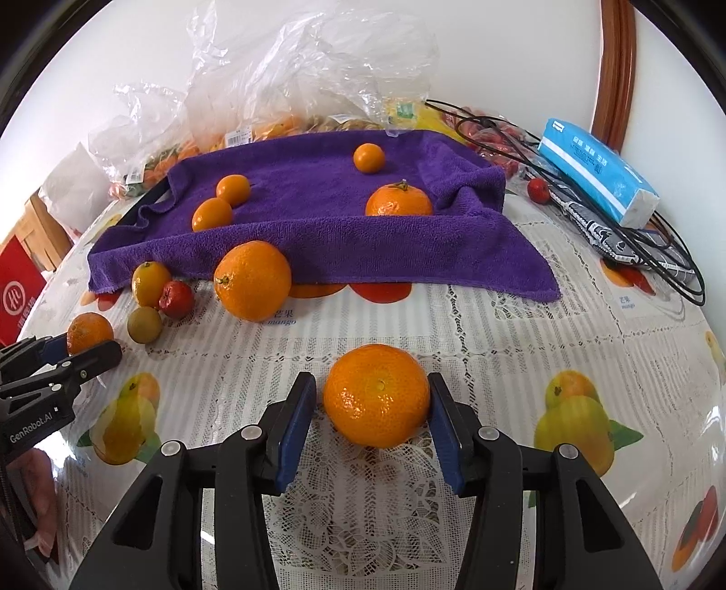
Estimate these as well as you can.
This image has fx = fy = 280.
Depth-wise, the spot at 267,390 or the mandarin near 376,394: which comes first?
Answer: The mandarin near 376,394 is closer.
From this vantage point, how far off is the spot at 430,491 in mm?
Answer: 93 mm.
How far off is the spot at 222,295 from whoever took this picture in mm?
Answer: Depth: 129 mm.
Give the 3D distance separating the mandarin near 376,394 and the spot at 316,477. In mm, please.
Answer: Just about 47 mm.
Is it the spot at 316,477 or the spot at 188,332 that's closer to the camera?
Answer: The spot at 316,477, by the look of it.
